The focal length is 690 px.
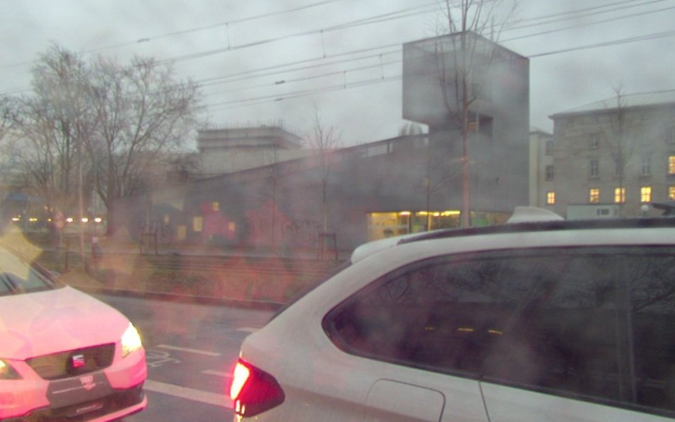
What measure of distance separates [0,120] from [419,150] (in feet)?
132

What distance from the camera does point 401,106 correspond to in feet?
151

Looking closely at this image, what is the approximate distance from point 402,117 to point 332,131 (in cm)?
2093

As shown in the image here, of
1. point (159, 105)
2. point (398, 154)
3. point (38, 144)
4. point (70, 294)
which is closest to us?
point (70, 294)

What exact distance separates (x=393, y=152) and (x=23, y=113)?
1505 inches

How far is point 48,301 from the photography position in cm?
472

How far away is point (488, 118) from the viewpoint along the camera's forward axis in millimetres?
45701

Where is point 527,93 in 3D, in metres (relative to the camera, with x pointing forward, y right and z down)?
(50.96, 13.39, -8.09)

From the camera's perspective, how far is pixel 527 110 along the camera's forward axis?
50.6 meters

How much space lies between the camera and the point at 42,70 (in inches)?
2768

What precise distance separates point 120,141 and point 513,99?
137 ft

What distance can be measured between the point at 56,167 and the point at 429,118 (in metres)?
33.0

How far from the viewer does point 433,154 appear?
44.6 metres

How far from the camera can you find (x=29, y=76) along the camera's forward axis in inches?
2899

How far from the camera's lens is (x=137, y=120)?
2799 inches

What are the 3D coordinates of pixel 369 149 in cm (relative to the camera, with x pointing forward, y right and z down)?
(4777, 203, -410)

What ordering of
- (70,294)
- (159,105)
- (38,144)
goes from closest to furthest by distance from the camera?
(70,294)
(38,144)
(159,105)

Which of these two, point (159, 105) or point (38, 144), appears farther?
point (159, 105)

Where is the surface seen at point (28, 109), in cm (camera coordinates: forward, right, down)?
(6057, -2819, -898)

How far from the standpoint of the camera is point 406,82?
151 ft

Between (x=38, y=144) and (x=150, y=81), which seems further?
(x=150, y=81)

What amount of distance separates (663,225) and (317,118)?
79.5 ft

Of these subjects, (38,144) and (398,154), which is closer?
(398,154)
